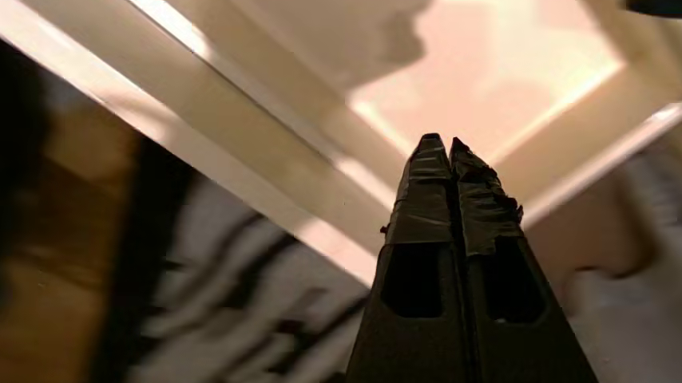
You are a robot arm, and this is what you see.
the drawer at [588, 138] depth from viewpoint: 30 centimetres
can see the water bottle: N
